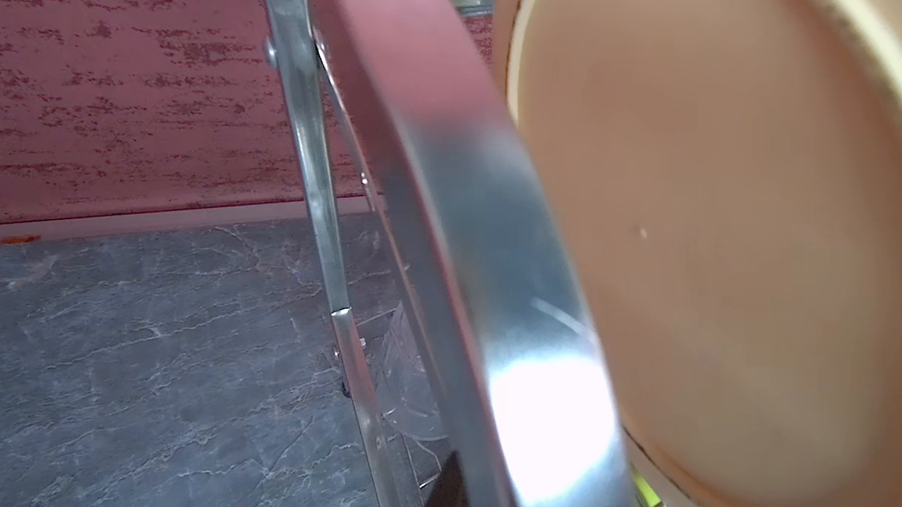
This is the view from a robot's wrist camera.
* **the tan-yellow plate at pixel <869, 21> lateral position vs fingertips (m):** 0.039 to the right
